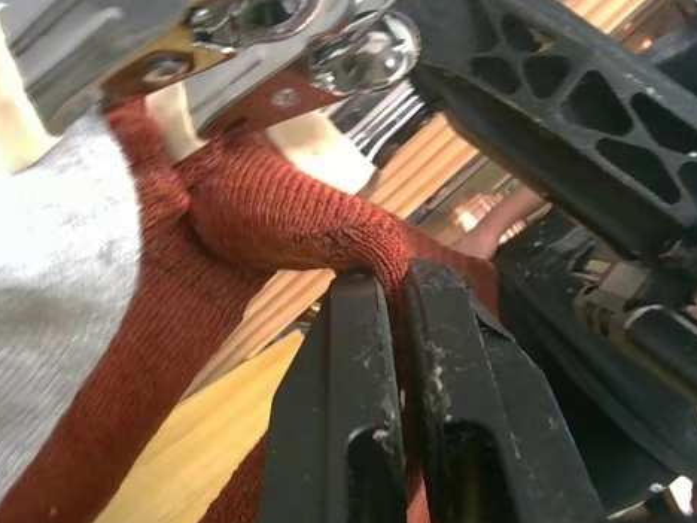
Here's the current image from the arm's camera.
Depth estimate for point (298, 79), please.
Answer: Roughly 3.7 in.
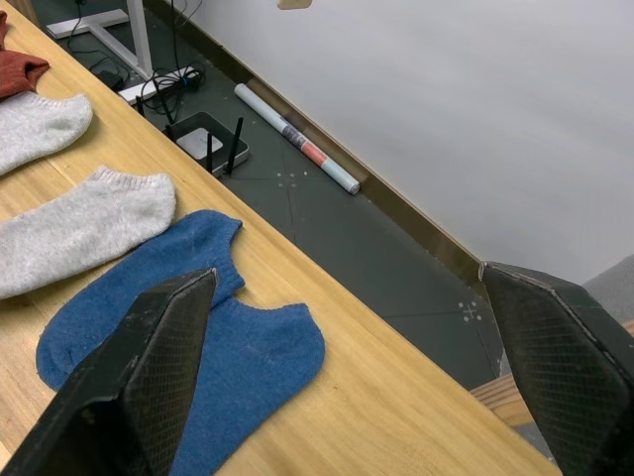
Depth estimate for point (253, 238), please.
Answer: Roughly 13.5 in.
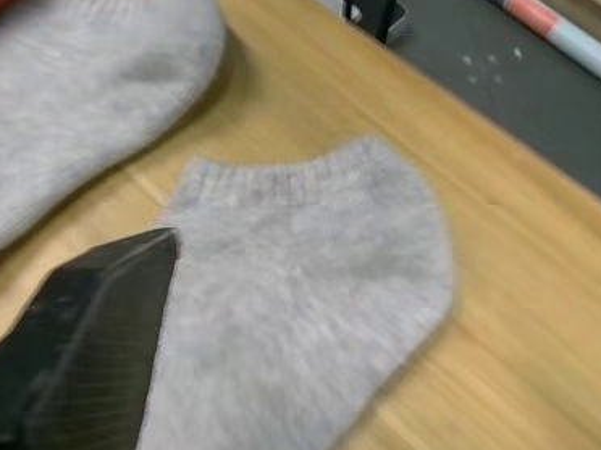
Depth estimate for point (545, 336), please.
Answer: Roughly 7.3 in.
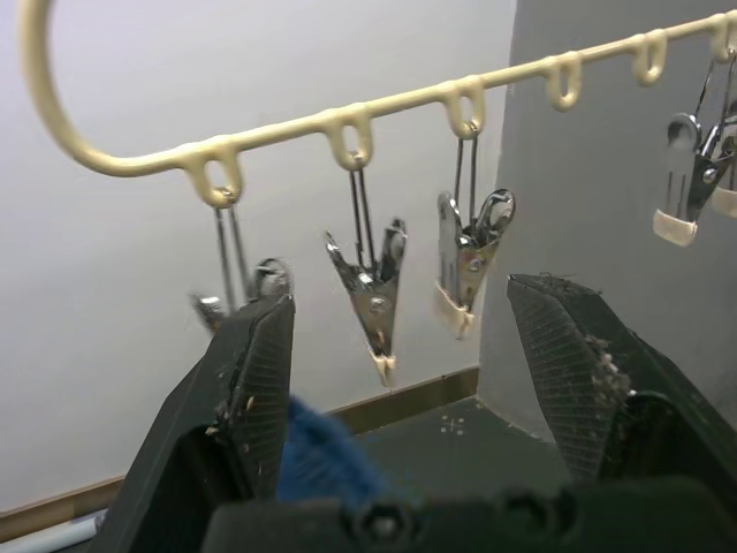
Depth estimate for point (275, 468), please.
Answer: Roughly 3.1 in.
